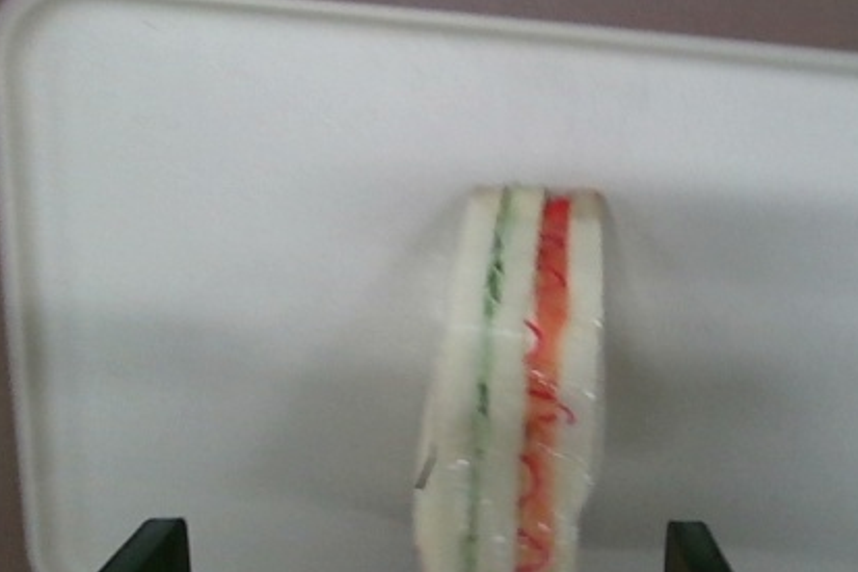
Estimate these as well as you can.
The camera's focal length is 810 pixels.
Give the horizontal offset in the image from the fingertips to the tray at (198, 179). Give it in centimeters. 9.8 cm to the left.
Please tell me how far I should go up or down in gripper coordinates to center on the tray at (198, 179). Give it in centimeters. Move the gripper 6.3 cm up.
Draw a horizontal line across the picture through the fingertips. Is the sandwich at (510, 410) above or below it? In the picture, the sandwich at (510, 410) is above the fingertips.
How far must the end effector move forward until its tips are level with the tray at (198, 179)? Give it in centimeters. 15.1 cm in the pointing direction.
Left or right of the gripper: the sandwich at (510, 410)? Should be right.
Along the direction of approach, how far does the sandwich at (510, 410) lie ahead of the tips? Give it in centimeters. Still 9.0 cm.
